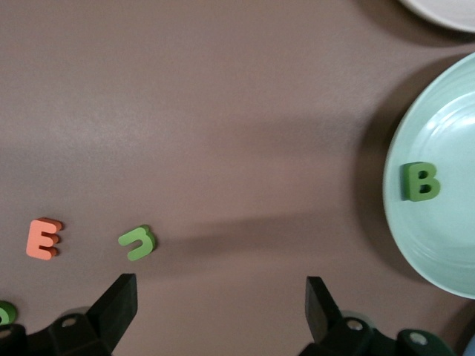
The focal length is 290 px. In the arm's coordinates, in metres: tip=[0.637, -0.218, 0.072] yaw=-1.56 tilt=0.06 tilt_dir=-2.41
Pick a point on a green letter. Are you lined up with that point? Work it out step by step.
Green letter: at (421, 185)
Going straight down, the gripper lands at: (223, 242)
Error right in the image: about 0.162 m
Error up in the image: about 0.045 m
Image right, in the arm's axes = (cos(yaw), sin(yaw)) = (cos(-1.56), sin(-1.56)) = (0.011, -1.000)
Image up, in the arm's axes = (-sin(yaw), cos(yaw)) = (1.000, 0.011)
Move = error right * image right + error up * image up = 0.162 * (0.011, -1.000) + 0.045 * (1.000, 0.011) = (0.047, -0.162) m
Goal = tip + move = (0.637, -0.218) + (0.047, -0.162) = (0.684, -0.380) m
Length of the move = sqrt(0.047^2 + (-0.162)^2) = 0.169 m
Lined up (within 0.02 m)? 0.169 >= 0.02, so no
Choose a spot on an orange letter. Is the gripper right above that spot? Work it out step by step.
Orange letter: at (41, 237)
Going straight down, the gripper lands at: (223, 242)
Error right in the image: about -0.145 m
Error up in the image: about 0.013 m
Image right, in the arm's axes = (cos(yaw), sin(yaw)) = (cos(-1.56), sin(-1.56)) = (0.011, -1.000)
Image up, in the arm's axes = (-sin(yaw), cos(yaw)) = (1.000, 0.011)
Move = error right * image right + error up * image up = -0.145 * (0.011, -1.000) + 0.013 * (1.000, 0.011) = (0.011, 0.145) m
Goal = tip + move = (0.637, -0.218) + (0.011, 0.145) = (0.648, -0.073) m
Length of the move = sqrt(0.011^2 + 0.145^2) = 0.145 m
Lined up (within 0.02 m)? 0.145 >= 0.02, so no
